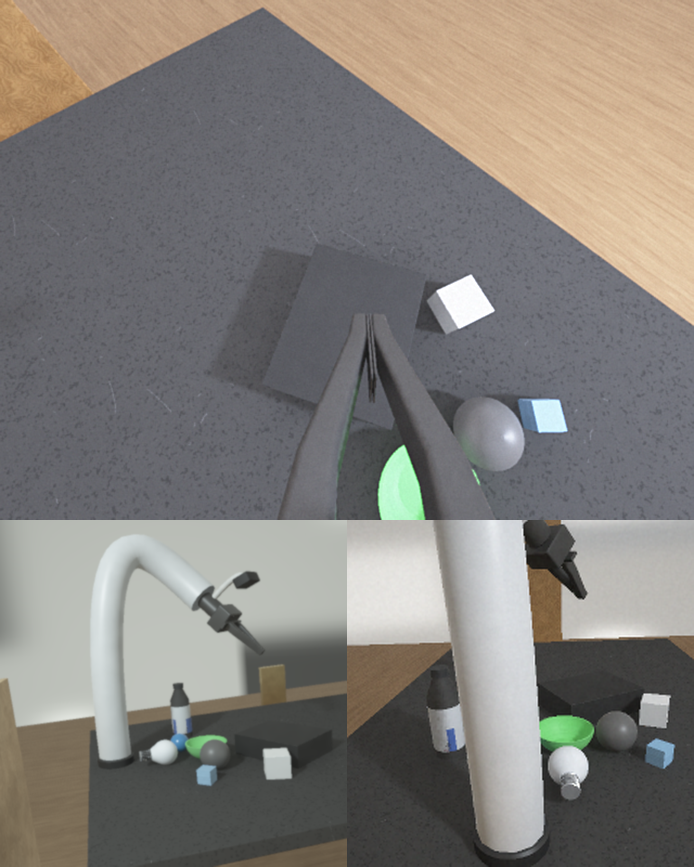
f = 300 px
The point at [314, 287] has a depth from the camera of 353mm.
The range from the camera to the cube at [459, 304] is 348mm.
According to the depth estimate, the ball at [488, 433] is 284mm from the camera.
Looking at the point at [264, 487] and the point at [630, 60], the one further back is the point at [630, 60].
